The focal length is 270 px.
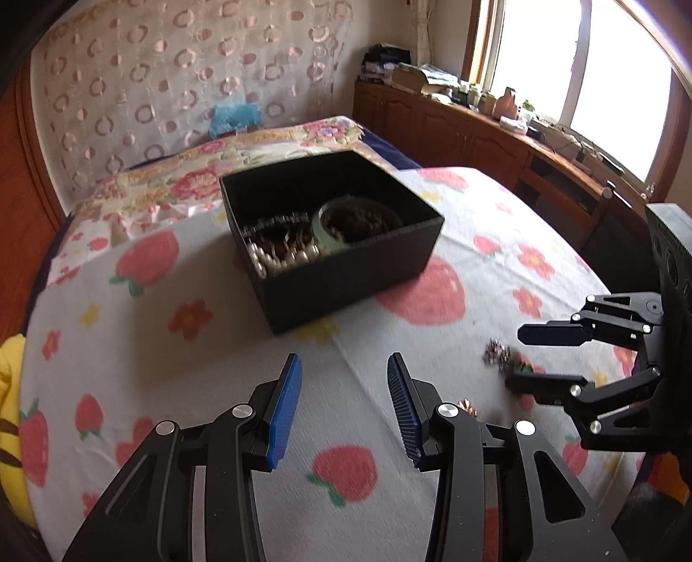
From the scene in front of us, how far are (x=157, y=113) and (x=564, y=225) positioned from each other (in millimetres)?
2576

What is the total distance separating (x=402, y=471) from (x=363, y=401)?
47 millimetres

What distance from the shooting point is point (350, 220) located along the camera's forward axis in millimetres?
214

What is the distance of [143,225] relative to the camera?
1.997 feet

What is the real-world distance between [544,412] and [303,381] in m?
0.171

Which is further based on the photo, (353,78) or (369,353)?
(353,78)

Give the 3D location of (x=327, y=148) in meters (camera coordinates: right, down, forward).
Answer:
(-0.078, -0.629, 1.029)

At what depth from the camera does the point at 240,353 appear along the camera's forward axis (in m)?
0.154

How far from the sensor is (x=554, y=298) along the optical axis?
0.207 meters

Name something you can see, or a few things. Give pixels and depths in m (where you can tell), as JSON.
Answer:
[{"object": "green stone", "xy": [521, 366]}, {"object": "floral cover", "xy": [268, 147], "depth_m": 0.998}, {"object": "yellow soft toy", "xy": [9, 389]}, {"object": "green bangle", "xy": [333, 234]}, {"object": "strawberry-print cloth", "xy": [173, 346], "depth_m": 0.151}, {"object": "black open box", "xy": [346, 277], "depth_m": 0.154}]

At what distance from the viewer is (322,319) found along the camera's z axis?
0.175m

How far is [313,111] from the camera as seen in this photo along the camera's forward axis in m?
1.676

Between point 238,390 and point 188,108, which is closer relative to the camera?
point 238,390

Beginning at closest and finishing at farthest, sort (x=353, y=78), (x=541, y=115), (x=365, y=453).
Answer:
1. (x=365, y=453)
2. (x=541, y=115)
3. (x=353, y=78)

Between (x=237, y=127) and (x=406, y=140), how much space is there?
1144 mm

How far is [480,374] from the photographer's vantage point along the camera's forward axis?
0.513 ft

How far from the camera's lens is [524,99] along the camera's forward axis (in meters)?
0.936

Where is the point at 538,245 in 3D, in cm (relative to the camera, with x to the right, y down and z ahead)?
(23.7, -6.0, 26.0)
